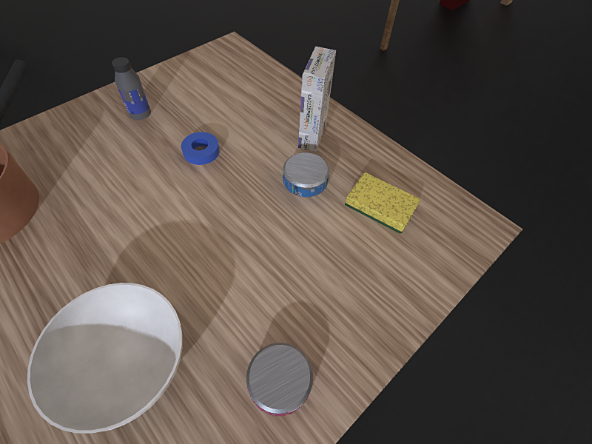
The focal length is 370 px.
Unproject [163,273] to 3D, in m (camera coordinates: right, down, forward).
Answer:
(-0.207, 0.081, 0.576)

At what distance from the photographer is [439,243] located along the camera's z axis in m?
0.63

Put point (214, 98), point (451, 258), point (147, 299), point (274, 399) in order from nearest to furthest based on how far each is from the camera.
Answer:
point (274, 399) < point (147, 299) < point (451, 258) < point (214, 98)

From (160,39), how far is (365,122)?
2.17 m

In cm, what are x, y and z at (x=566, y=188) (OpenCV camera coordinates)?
(133.9, -16.7, 181.9)

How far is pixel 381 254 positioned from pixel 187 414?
367 millimetres

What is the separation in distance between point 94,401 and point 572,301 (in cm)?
170.6

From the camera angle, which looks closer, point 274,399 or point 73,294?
point 274,399

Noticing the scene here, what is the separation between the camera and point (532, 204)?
1.75m

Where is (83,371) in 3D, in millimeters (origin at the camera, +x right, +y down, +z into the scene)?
(-280, 198, 485)

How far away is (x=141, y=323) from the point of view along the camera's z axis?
521 millimetres

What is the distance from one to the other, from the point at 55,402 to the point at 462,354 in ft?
4.27

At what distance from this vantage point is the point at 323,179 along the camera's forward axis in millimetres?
651

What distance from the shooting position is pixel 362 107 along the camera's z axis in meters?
2.11

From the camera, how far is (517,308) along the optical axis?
1453 mm

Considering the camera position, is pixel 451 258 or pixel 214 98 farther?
pixel 214 98

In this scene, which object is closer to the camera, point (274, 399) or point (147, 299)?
point (274, 399)

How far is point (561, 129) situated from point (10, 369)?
2.55 meters

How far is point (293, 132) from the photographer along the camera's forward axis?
0.77 metres

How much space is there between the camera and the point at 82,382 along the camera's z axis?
18.74 inches

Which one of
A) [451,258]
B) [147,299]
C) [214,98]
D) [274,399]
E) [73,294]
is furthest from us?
[214,98]

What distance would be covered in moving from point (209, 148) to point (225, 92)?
0.20 m

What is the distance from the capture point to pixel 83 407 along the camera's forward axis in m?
0.45
